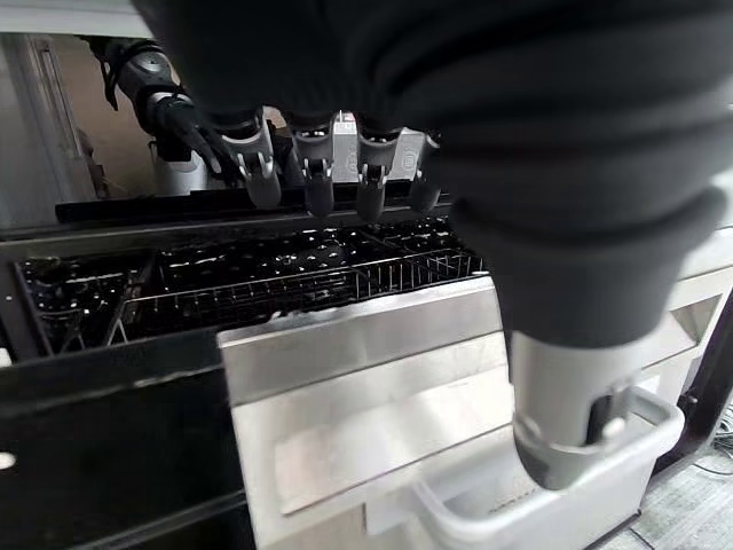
I want to know how far pixel column 522, row 453 is from the camera.
Answer: That's 0.082 meters.
0.1 meters: is pixel column 355, row 434 farther than that from the camera? Return a boolean.
Answer: true
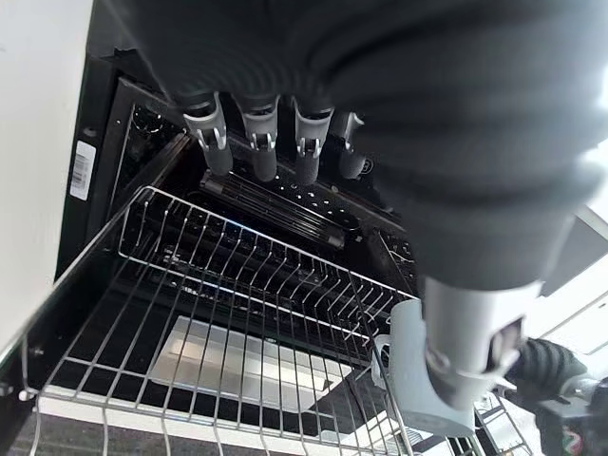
I want to know how far pixel column 85, row 100 is from the camera.
Answer: That's 0.247 meters.
0.1 meters: is pixel column 359, row 165 farther than that from the camera? Return a boolean.
Answer: true
